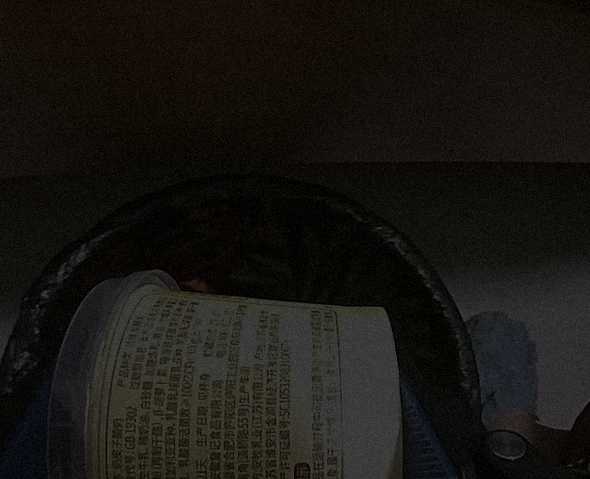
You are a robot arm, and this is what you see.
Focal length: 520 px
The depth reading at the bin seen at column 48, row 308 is twenty-five centimetres.
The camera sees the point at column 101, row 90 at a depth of twenty centimetres.
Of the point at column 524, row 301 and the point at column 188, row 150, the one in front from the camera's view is the point at column 188, row 150.
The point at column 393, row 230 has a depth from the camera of thirty-one centimetres.
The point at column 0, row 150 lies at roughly twenty-three centimetres from the camera.
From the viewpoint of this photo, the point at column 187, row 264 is thirty-five centimetres away.
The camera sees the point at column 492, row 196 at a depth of sixty-four centimetres.
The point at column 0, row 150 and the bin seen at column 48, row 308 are nine centimetres apart.
